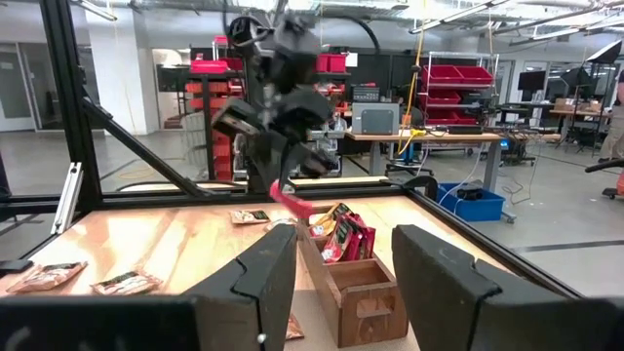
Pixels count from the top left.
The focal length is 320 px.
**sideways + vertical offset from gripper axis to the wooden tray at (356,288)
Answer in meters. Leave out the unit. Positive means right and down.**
[0.034, 0.167]

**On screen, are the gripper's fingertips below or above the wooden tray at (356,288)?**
above

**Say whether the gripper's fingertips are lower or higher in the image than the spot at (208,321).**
higher

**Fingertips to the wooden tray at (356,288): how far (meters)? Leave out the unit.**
0.240

